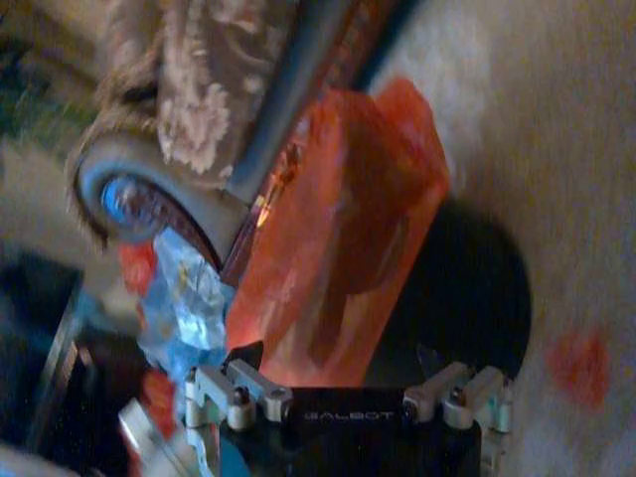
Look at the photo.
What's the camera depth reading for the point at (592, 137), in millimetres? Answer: 356 mm
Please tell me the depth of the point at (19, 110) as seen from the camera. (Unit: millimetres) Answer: 1683 mm
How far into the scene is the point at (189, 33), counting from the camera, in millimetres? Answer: 643 mm
